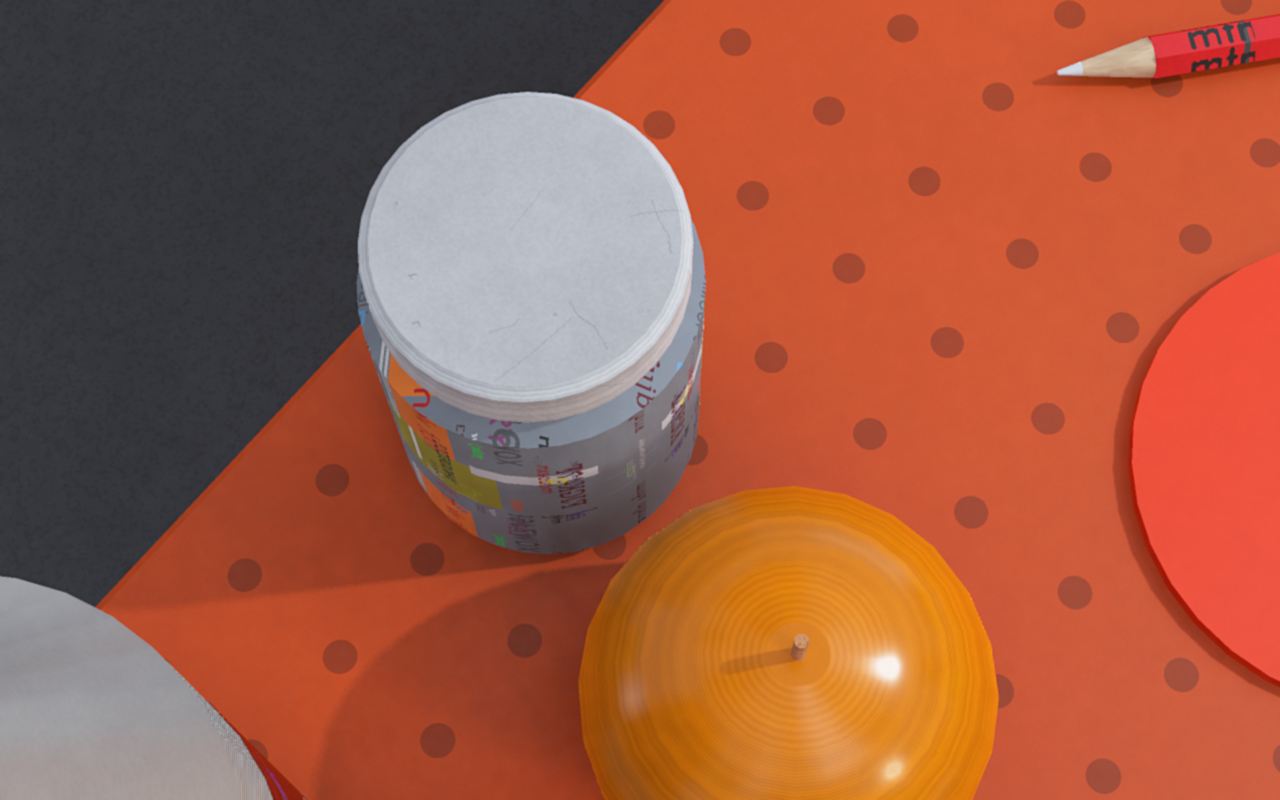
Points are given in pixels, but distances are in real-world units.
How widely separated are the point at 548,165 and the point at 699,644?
0.088m

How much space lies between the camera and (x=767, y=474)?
47.0cm

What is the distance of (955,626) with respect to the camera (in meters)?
0.397

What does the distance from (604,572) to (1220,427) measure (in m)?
0.135

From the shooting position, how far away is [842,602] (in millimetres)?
388

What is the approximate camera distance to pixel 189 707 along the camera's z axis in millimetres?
265

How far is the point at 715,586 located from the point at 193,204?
108.2cm

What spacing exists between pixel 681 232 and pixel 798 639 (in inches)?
2.87

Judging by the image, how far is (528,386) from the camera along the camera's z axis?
0.372m

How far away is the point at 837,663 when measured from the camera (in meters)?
0.383

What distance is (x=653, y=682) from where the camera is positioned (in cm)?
38.9

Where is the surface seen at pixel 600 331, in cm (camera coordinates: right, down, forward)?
(-0.7, -1.2, 37.5)

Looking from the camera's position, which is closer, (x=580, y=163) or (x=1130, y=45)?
(x=580, y=163)

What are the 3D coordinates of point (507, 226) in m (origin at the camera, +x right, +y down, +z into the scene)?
(-0.023, -0.030, 0.382)

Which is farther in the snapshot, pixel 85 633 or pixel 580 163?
pixel 580 163

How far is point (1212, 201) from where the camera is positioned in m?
0.490

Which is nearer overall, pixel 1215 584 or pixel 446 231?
pixel 446 231
